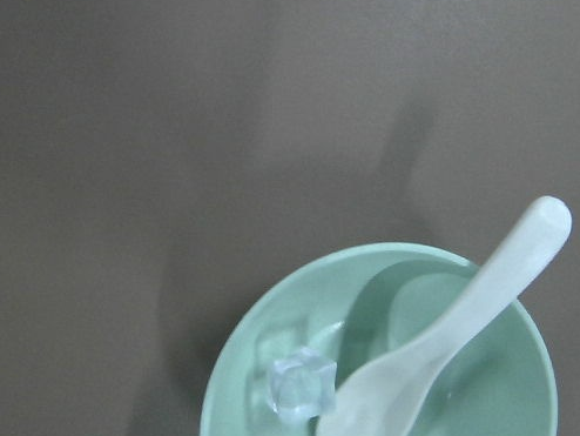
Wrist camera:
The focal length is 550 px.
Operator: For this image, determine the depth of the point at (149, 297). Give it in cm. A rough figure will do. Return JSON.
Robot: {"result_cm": 24}
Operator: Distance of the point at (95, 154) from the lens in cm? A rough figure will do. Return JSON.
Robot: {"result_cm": 23}
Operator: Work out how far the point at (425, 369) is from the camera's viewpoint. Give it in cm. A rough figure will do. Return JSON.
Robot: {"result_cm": 23}
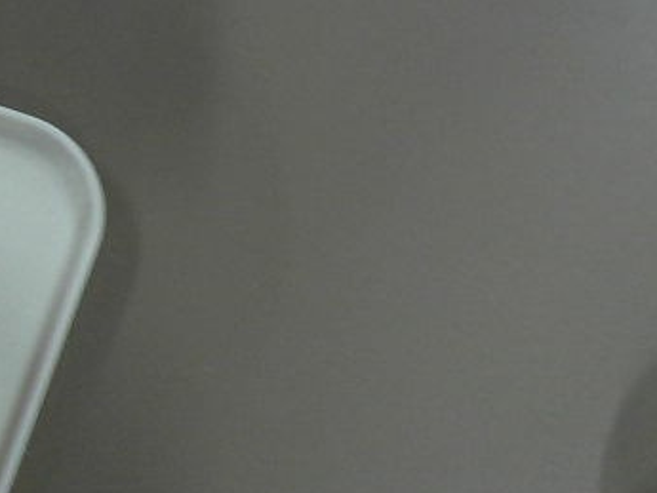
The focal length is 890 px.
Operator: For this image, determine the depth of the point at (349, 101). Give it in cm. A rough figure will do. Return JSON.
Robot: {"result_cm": 32}
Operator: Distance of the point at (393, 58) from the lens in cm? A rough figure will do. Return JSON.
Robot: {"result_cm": 32}
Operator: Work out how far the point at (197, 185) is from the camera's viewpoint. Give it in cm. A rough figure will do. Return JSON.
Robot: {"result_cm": 32}
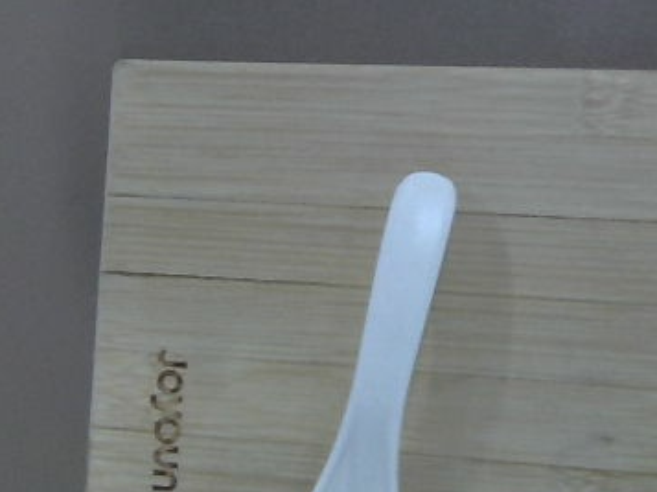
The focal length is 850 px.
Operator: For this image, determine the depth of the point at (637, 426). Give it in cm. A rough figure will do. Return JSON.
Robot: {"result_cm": 23}
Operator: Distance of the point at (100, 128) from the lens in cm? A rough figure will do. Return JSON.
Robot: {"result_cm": 27}
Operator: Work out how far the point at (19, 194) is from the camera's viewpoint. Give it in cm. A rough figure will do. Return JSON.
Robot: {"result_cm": 27}
